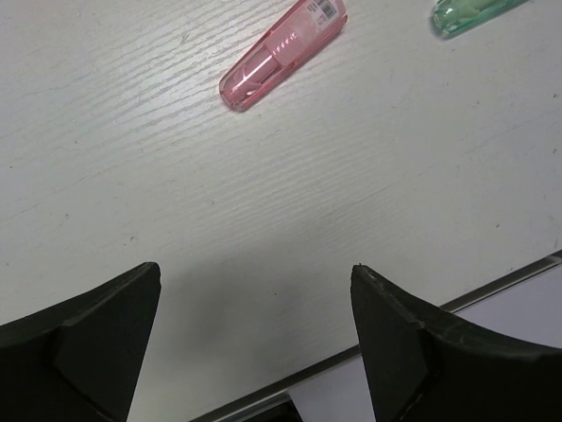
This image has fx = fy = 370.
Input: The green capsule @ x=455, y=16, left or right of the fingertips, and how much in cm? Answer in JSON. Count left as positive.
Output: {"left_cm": -11.5}
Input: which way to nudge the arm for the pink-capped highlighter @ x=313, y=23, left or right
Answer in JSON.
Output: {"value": "right"}
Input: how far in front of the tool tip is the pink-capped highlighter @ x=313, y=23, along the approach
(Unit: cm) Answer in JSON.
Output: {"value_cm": 14.0}
